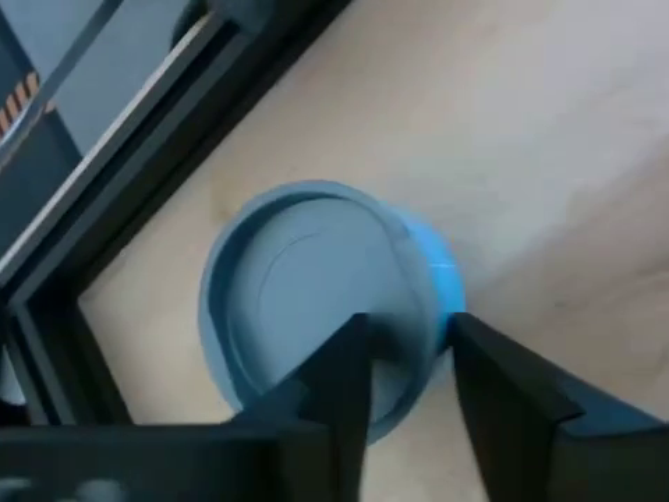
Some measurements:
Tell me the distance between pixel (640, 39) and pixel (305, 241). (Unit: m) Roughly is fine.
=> 0.10m.
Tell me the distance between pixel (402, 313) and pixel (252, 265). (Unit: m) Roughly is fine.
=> 0.04m.
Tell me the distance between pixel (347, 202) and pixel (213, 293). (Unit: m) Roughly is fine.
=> 0.04m.
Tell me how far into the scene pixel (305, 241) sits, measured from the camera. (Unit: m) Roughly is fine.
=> 0.11m.
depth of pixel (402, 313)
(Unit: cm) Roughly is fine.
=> 10cm.
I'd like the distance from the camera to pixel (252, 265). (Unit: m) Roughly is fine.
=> 0.12m.
